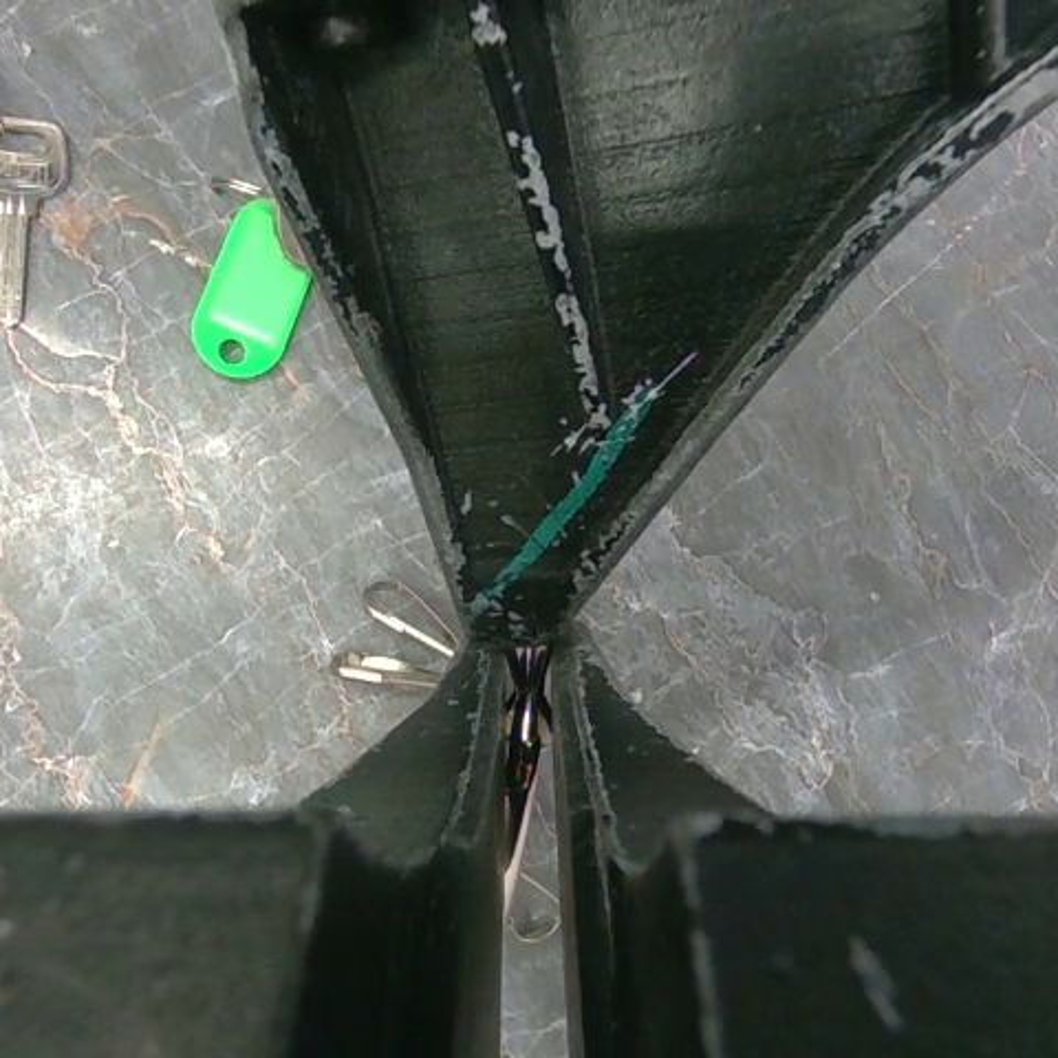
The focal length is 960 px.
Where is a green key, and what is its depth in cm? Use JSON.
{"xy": [256, 287], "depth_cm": 23.3}
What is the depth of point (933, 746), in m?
0.256
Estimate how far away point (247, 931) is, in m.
0.032
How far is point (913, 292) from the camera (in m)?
0.279
